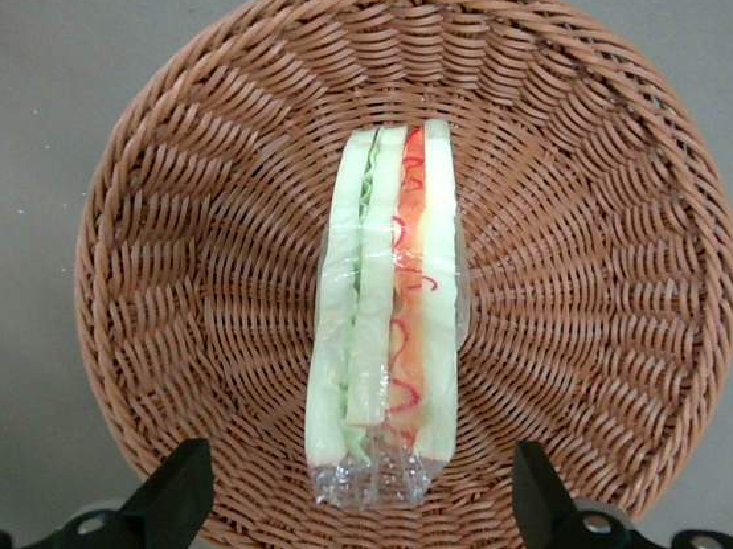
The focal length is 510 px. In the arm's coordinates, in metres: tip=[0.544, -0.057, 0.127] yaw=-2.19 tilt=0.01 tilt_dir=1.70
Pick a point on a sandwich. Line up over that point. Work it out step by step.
Sandwich: pixel (387, 303)
Where the gripper would land: (366, 449)
Error right in the picture ~ 0.006 m
Error up in the picture ~ 0.043 m
Picture right, in the arm's axes = (cos(yaw), sin(yaw)) = (cos(-2.19), sin(-2.19)) = (-0.580, -0.814)
Picture up, in the arm's axes = (-sin(yaw), cos(yaw)) = (0.814, -0.580)
Move = error right * picture right + error up * picture up = 0.006 * (-0.580, -0.814) + 0.043 * (0.814, -0.580) = (0.032, -0.030) m
Goal = tip + move = (0.544, -0.057) + (0.032, -0.030) = (0.576, -0.087) m
Length of the move = sqrt(0.032**2 + (-0.030)**2) = 0.044 m
Lined up before the move (within 0.02 m)? 0.044 >= 0.02, so no
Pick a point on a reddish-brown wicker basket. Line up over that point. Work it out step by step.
Reddish-brown wicker basket: pixel (163, 238)
Where the gripper would land: (366, 449)
Error right in the picture ~ -0.102 m
Error up in the picture ~ 0.061 m
Picture right, in the arm's axes = (cos(yaw), sin(yaw)) = (cos(-2.19), sin(-2.19)) = (-0.580, -0.814)
Picture up, in the arm's axes = (-sin(yaw), cos(yaw)) = (0.814, -0.580)
Move = error right * picture right + error up * picture up = -0.102 * (-0.580, -0.814) + 0.061 * (0.814, -0.580) = (0.109, 0.048) m
Goal = tip + move = (0.544, -0.057) + (0.109, 0.048) = (0.653, -0.009) m
Length of the move = sqrt(0.109**2 + 0.048**2) = 0.119 m
Lined up before the move (within 0.02 m)? 0.119 >= 0.02, so no
